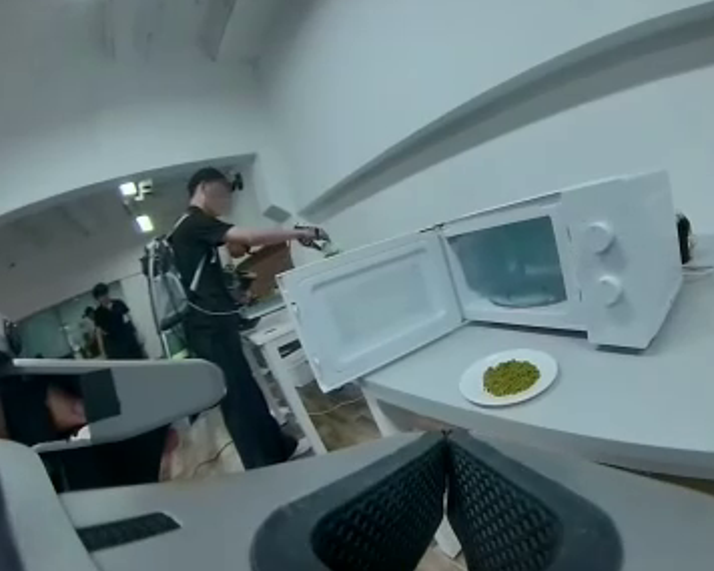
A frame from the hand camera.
<question>distance camera point (394, 31)
(in meters) Leave out the unit.</question>
<answer>1.278</answer>
<question>How far away from the viewer does point (706, 341) sit (meters)? Leave out the unit.</question>
<answer>0.236</answer>
<question>I'd like the distance from the camera to point (406, 209). (in meters) Leave out the unit.</question>
<answer>1.840</answer>
<question>From the viewpoint of this shot, is the plate @ (512, 375) under 0.2 m away?</question>
<answer>no</answer>
<question>So which is further, point (209, 433) or point (578, 295)?</question>
<answer>point (209, 433)</answer>
<question>Is point (229, 323) at less than 0.67 m from the camera?</question>
<answer>no</answer>
